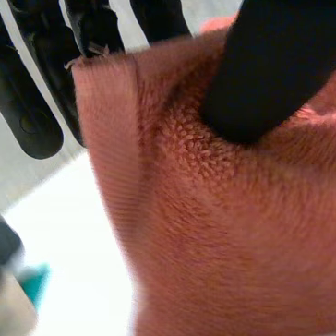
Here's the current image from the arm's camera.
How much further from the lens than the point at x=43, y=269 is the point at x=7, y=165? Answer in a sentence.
The point at x=7, y=165 is 251 mm farther back.
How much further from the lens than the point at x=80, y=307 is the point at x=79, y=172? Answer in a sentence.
The point at x=79, y=172 is 300 mm farther back.
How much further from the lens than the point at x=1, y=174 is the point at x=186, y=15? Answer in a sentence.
The point at x=186, y=15 is 188 mm farther back.
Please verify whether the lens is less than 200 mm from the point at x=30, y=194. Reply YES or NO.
NO
